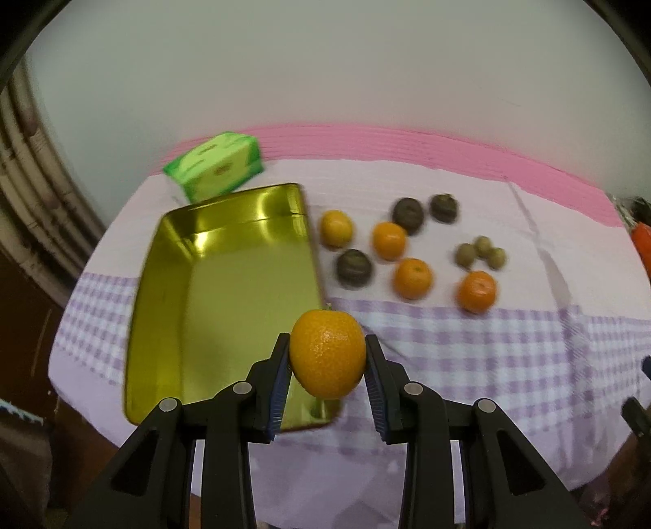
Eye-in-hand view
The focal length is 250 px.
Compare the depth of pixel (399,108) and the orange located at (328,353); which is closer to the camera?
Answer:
the orange located at (328,353)
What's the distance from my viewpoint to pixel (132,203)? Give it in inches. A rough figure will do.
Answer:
14in
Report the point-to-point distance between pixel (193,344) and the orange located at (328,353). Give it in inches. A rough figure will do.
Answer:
7in
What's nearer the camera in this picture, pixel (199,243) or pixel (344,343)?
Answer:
pixel (344,343)
